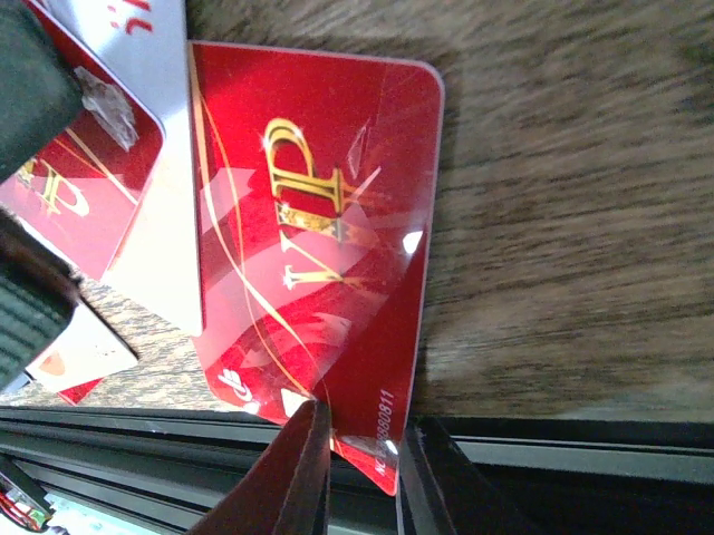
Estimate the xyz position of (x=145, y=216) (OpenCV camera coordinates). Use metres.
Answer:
(-0.038, -0.009, 0.080)

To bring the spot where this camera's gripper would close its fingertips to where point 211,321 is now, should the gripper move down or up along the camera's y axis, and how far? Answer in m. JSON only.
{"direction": "up", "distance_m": 0.023}

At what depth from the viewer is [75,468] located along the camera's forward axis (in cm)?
24.8

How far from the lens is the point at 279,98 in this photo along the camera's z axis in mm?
54

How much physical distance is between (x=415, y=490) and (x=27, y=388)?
0.210 metres

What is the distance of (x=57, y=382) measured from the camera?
16.7 centimetres

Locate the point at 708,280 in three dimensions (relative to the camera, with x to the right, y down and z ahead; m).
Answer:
(0.038, 0.001, 0.046)

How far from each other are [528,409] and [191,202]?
6.4 centimetres

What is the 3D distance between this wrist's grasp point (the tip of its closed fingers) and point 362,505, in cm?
4.6

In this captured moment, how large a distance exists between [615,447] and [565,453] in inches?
0.42

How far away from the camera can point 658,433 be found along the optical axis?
0.083 meters

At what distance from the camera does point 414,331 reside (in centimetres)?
6.7

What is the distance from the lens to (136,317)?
0.108 metres

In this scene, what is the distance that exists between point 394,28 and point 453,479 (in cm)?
5.7

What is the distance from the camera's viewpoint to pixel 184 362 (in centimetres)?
11.2

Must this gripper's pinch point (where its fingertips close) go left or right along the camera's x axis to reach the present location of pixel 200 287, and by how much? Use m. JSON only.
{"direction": "left", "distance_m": 0.032}

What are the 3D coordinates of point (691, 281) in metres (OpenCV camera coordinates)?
(0.036, 0.002, 0.047)

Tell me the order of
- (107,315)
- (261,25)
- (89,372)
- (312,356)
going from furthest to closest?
(89,372)
(107,315)
(312,356)
(261,25)

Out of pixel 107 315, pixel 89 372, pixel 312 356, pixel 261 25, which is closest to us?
pixel 261 25

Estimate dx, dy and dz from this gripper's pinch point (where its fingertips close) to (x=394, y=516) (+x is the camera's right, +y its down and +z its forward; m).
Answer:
(0.009, 0.034, 0.023)

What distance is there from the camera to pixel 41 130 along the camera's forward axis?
0.217 feet

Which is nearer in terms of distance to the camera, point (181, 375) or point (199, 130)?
point (199, 130)

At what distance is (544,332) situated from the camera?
0.059 meters

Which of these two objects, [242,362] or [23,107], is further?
[242,362]

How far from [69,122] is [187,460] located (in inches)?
6.37

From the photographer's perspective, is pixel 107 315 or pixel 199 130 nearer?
pixel 199 130

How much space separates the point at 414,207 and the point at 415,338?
0.074 feet
